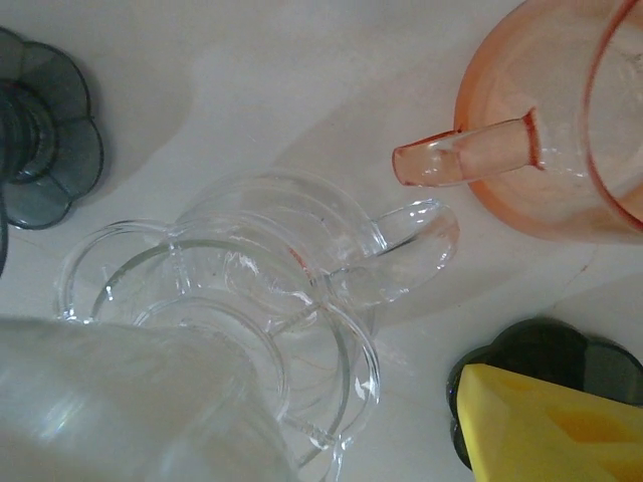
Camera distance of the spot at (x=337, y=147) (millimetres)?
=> 188 mm.
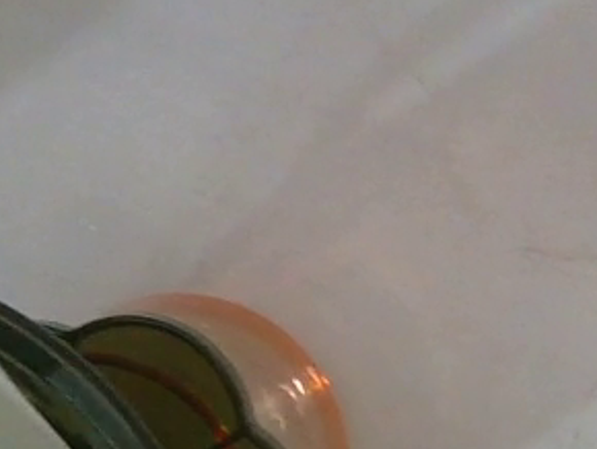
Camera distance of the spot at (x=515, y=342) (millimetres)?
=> 248 mm.
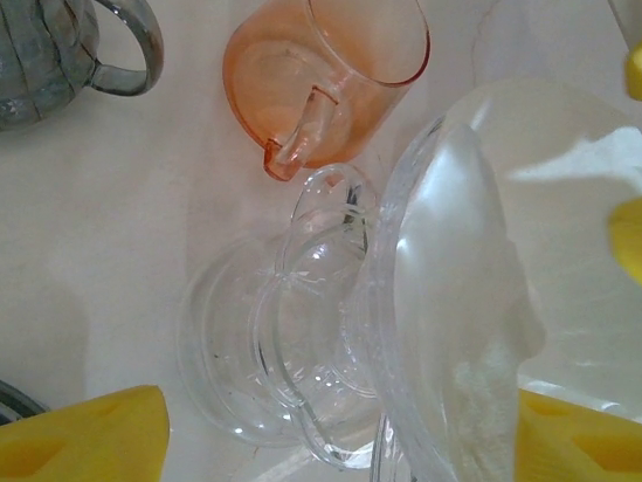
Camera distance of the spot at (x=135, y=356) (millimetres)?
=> 216 mm.
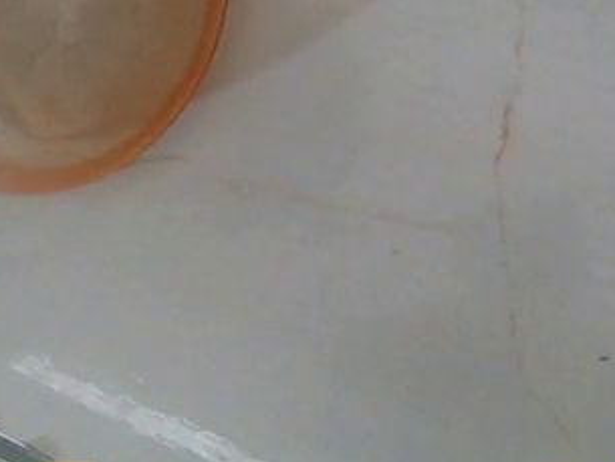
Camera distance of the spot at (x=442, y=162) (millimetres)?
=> 180 mm.
